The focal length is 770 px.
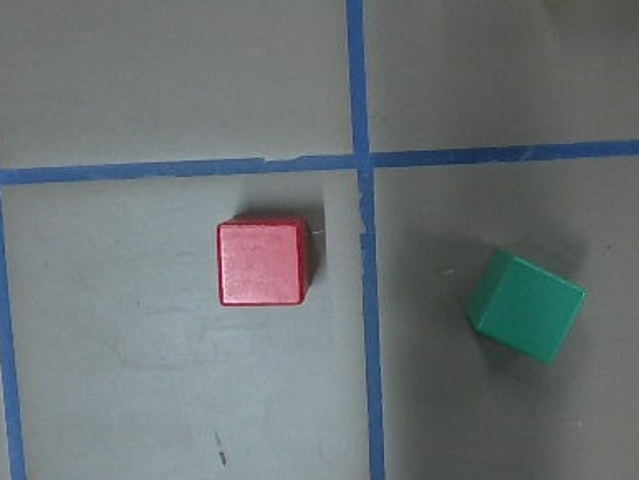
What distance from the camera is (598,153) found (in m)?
0.462

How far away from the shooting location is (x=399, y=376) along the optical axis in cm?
48.9

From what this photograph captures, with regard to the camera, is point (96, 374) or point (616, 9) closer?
point (616, 9)

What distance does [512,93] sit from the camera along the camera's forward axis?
1.507 ft

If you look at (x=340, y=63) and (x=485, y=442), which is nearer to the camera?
(x=340, y=63)

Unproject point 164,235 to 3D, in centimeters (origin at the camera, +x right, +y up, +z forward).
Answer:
(-9.7, 0.3, 48.2)

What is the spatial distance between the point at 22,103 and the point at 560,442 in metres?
0.400

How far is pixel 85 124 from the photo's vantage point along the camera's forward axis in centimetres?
47.5

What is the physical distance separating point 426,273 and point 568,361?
0.352ft

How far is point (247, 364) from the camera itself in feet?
1.616

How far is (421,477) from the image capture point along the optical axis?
1.634 ft

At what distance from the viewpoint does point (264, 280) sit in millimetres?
427

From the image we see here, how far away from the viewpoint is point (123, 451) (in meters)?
0.505

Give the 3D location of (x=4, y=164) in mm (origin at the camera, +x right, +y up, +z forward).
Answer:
(-195, 47, 481)

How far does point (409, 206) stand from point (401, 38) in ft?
0.331

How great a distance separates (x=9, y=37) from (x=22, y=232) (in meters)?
0.119

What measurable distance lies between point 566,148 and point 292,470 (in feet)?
0.886

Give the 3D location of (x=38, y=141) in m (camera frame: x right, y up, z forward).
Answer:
(-0.173, 0.061, 0.478)

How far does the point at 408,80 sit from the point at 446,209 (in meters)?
0.082

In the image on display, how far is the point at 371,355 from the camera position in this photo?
0.488m
